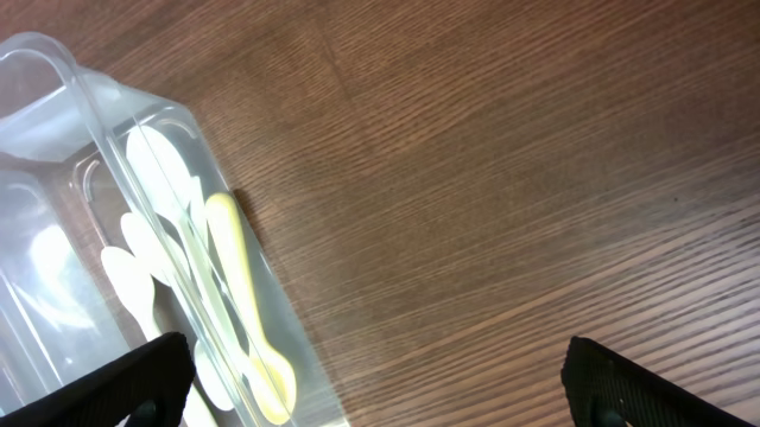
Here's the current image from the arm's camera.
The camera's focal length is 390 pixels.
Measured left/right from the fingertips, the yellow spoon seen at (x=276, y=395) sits 6.7 cm to the left.
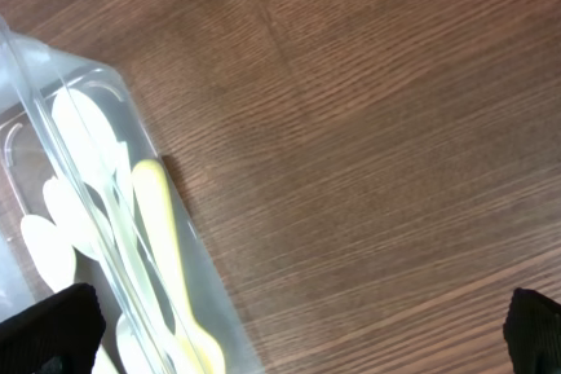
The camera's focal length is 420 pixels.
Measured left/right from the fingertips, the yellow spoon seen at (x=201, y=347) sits 6.3 cm to the left.
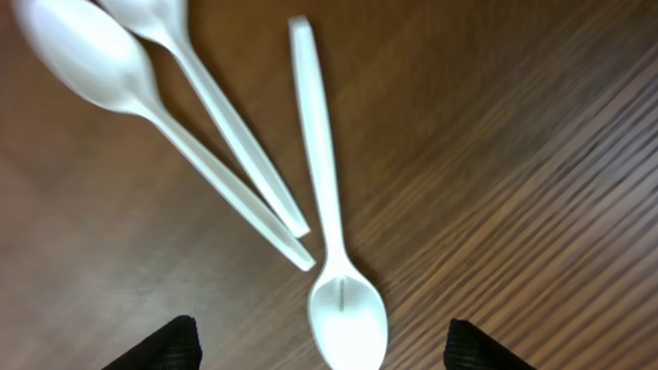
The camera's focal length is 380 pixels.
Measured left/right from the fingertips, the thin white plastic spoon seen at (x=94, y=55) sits 10.7 cm to the left.
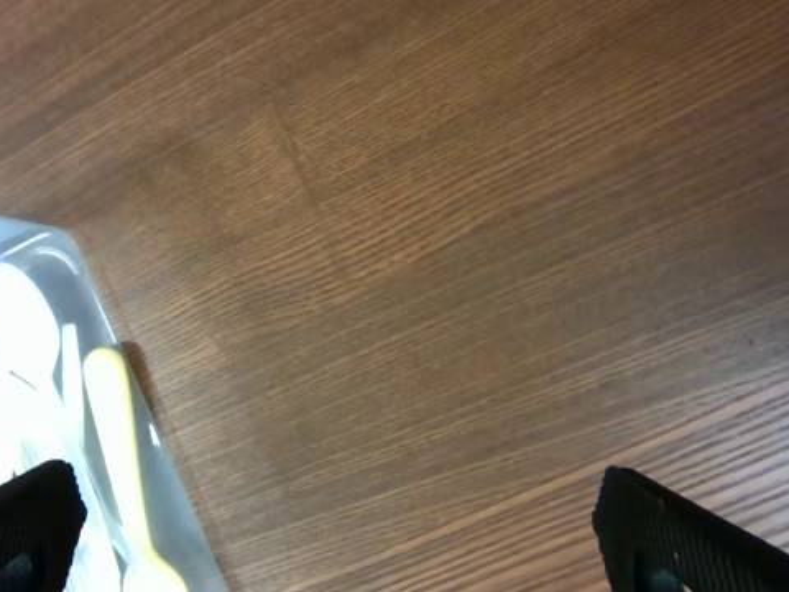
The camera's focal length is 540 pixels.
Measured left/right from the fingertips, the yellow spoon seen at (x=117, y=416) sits 10.9 cm to the left.
